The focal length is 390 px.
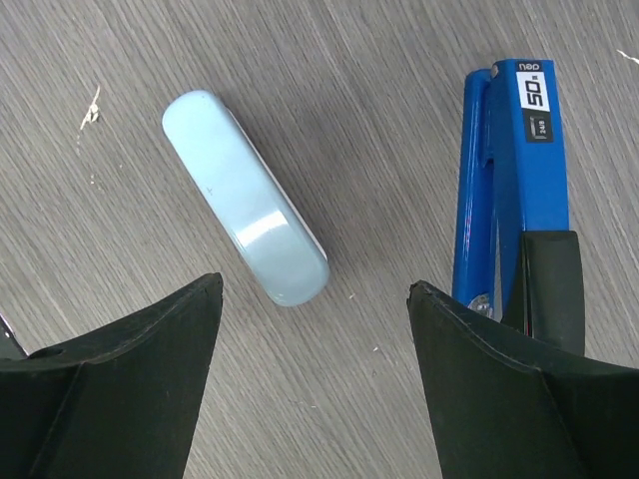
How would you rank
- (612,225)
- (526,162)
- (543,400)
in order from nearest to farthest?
(543,400) < (526,162) < (612,225)

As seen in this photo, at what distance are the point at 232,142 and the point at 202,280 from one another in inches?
2.41

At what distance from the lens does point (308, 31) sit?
19.9cm

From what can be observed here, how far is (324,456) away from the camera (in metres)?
0.232

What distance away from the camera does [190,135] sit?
0.537 feet

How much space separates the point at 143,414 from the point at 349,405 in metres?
0.165

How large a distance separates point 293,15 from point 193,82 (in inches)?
2.41

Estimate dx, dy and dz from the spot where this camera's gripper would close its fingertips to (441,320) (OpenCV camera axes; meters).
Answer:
(0.037, 0.005, -0.040)

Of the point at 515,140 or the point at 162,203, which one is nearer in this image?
the point at 515,140

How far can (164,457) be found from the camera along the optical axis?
0.320 ft

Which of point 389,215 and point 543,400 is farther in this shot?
point 389,215

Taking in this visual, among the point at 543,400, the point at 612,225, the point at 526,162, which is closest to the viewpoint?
the point at 543,400

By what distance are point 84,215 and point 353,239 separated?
144 mm

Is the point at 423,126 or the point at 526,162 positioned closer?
the point at 526,162

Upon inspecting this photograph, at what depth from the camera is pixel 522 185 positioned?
168 mm

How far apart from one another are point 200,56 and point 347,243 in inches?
4.87

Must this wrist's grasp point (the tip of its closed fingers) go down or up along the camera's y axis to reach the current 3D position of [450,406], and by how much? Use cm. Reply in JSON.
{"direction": "down", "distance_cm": 2.6}

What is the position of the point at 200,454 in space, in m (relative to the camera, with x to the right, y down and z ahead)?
(-0.071, 0.126, 0.227)

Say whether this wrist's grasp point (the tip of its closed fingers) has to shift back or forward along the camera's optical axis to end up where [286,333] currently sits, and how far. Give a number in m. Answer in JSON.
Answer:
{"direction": "forward", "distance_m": 0.071}

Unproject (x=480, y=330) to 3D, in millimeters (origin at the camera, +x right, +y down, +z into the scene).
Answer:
(38, 22, 92)

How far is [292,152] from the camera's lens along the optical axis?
0.679 feet

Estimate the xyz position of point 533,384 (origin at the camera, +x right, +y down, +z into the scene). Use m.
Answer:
(0.035, 0.024, 0.063)

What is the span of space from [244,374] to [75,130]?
0.159 m

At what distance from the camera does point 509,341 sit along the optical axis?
0.085 meters

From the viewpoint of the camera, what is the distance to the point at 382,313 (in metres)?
0.222

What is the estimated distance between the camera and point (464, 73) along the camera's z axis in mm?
206

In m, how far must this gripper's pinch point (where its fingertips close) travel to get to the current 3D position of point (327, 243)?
0.067
